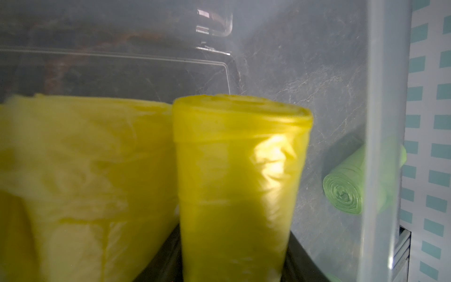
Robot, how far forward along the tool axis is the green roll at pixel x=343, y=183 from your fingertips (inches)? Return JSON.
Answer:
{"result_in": 3.2}
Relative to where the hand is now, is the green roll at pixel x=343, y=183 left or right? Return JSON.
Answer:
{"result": "right"}
